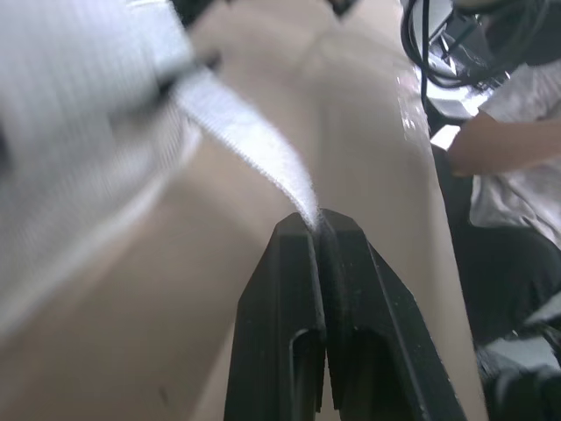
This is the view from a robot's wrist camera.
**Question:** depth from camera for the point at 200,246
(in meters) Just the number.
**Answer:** 0.119

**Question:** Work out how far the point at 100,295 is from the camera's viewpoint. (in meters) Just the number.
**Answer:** 0.095

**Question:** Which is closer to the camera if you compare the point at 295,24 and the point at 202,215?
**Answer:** point at 202,215

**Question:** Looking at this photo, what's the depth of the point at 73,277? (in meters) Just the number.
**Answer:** 0.094

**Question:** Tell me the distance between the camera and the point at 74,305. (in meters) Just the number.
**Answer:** 0.090

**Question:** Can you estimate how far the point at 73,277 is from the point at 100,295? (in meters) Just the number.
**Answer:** 0.009

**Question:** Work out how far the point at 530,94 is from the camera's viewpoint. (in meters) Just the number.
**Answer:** 0.675

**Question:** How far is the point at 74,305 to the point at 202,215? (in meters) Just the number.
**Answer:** 0.050

